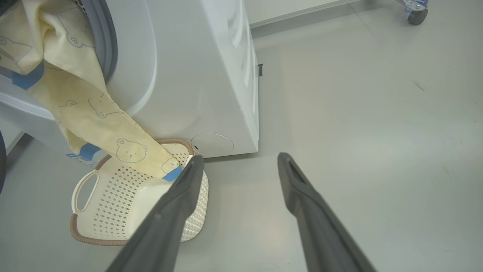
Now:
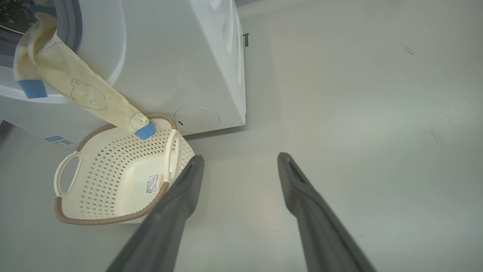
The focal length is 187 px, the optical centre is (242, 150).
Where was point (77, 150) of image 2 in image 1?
[96, 168]
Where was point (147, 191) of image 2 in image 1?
hidden
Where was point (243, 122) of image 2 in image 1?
[256, 149]
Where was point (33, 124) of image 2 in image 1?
[57, 141]
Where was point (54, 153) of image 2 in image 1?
[71, 168]
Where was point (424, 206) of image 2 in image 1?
[439, 244]
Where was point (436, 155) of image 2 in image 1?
[450, 191]
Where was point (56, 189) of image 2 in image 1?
[73, 205]
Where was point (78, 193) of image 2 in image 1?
[93, 211]
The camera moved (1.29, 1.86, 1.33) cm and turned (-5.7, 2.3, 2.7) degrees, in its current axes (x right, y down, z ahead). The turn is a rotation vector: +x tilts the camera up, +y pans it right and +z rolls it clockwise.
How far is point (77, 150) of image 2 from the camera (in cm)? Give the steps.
In image 1: (96, 168)
Lens distortion: small
With the camera's turn undone = (96, 168) rotated by (5.7, -2.3, -2.7) degrees = (85, 157)
Parallax in x = 85 - 77 = 8 px, too small to triangulate
Depth ≈ 45.8 cm
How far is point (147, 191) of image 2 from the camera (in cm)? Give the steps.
In image 1: hidden, so can't triangulate
Depth ≈ 51.4 cm
